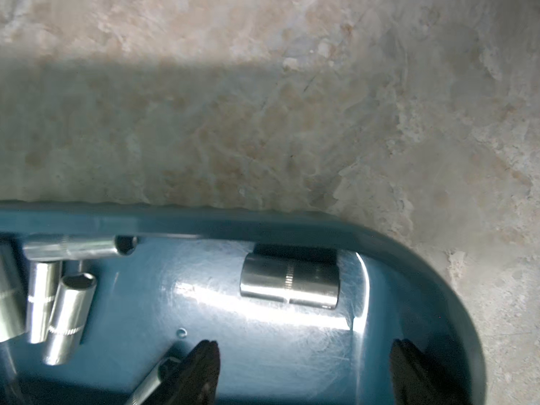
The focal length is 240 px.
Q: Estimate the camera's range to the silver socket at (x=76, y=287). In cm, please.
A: 12.6
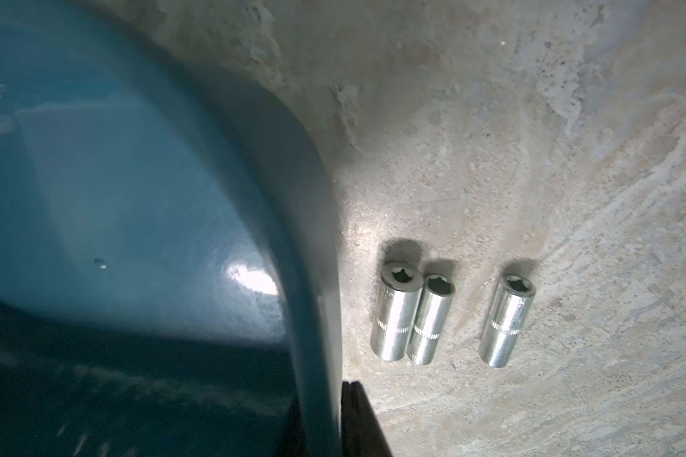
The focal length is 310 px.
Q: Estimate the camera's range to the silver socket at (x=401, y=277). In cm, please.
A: 14.7
